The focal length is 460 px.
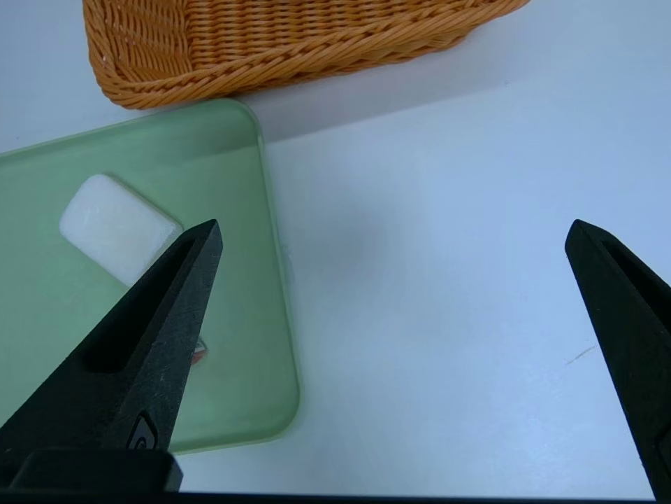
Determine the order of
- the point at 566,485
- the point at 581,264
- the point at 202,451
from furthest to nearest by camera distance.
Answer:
the point at 202,451
the point at 566,485
the point at 581,264

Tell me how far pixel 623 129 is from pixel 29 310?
494 mm

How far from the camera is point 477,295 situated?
328mm

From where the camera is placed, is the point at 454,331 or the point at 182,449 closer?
the point at 454,331

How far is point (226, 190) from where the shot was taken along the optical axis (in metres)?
0.37

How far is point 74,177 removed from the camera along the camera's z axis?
39.7cm

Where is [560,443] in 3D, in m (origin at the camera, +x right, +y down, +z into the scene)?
(0.156, 0.133, 0.305)

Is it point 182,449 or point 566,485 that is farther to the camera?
point 182,449

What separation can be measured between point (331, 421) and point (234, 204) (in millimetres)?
185

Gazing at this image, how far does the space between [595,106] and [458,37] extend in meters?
0.12

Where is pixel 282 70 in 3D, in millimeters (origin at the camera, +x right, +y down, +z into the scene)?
(-33, -114, 287)

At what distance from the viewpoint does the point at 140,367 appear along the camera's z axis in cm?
7.4

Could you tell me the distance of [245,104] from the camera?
1.208 ft

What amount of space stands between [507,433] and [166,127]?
35.9cm

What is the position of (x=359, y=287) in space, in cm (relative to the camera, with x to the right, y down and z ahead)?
(1.9, 2.7, 34.5)

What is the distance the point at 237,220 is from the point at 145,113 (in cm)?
12.9

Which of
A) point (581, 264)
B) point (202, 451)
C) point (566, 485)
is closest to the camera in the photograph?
point (581, 264)

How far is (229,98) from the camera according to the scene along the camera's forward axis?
0.37m

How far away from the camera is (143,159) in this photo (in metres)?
0.39

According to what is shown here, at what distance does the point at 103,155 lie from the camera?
395mm

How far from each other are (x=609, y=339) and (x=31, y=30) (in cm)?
52.5

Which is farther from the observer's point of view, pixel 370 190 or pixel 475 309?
pixel 370 190

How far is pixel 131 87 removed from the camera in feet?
0.98
